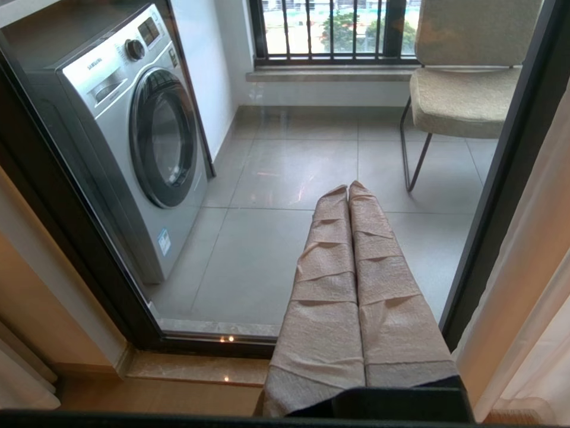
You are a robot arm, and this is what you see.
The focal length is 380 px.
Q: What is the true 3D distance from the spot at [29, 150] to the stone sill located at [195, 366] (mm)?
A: 687
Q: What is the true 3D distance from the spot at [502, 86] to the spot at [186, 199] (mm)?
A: 1156
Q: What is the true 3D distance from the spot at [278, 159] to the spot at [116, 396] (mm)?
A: 1017
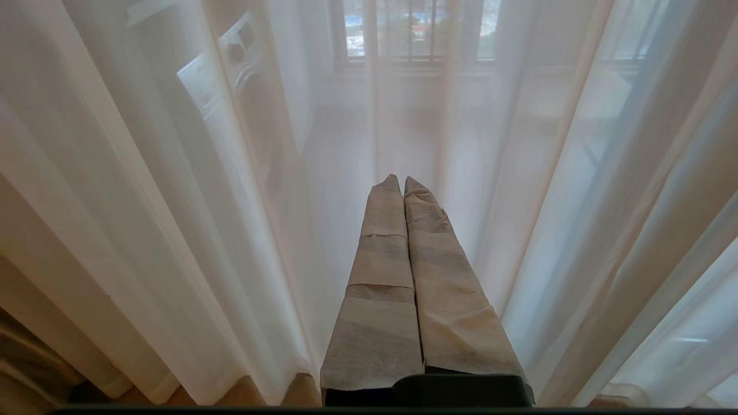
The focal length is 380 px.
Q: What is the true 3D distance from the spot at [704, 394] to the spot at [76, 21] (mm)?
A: 1229
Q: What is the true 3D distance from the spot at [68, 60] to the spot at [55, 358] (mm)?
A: 577
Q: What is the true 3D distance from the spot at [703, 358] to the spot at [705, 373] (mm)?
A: 44
